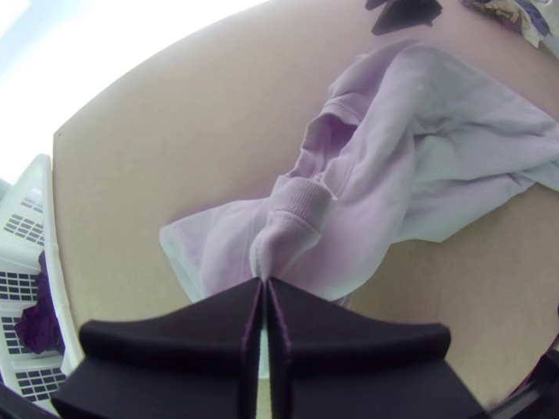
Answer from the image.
The actual distance between the surface at (151, 237) and the surface at (238, 95) is close to 217 mm.
Looking at the surface at (419, 29) and the surface at (78, 352), what sits nearer the lens is the surface at (78, 352).
Looking through the camera, the surface at (229, 96) is about 342 mm away.
Seen from the camera, the surface at (221, 83) lies at a depth of 353 mm.
